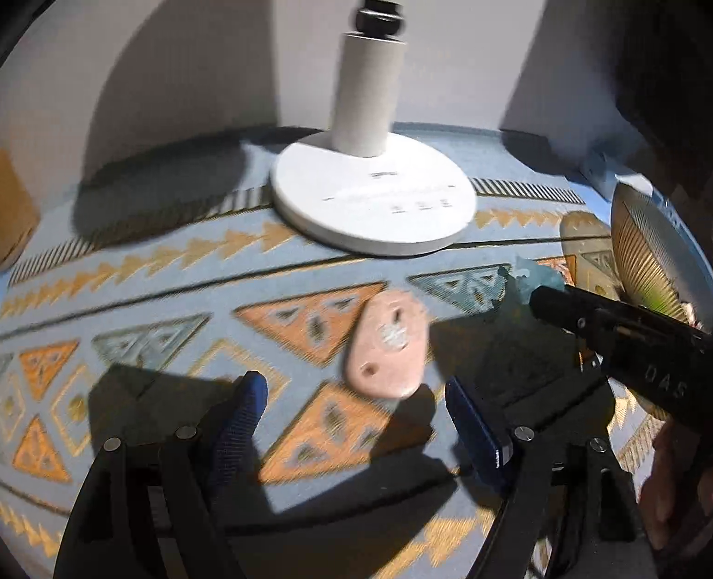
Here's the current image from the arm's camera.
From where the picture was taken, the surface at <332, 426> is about 114 mm away.
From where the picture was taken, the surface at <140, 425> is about 96 mm away.
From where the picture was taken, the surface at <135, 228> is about 167 mm away.
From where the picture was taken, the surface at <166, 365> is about 117 mm away.
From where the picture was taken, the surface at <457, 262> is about 180 mm away.
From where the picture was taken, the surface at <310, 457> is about 105 mm away.
